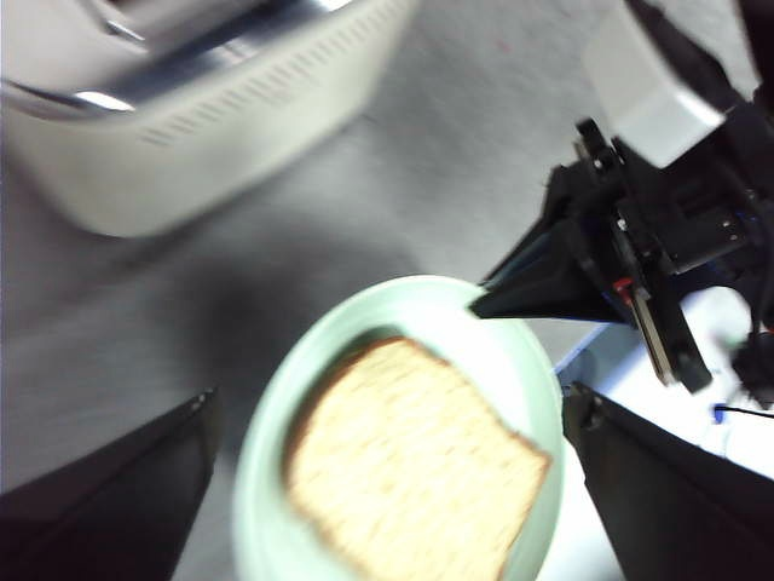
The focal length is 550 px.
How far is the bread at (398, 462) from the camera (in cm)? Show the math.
Actual size ≈ 11.8 cm
Opposite edges: (321, 392), (504, 559)
Apparent size = √((504 − 321)² + (559 − 392)²) = 248 px
Depth = focal length × actual size / apparent size = 550 × 11.8 / 248 = 26.2 cm
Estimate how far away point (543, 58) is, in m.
0.52
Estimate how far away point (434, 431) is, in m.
0.27
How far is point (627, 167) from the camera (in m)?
0.22
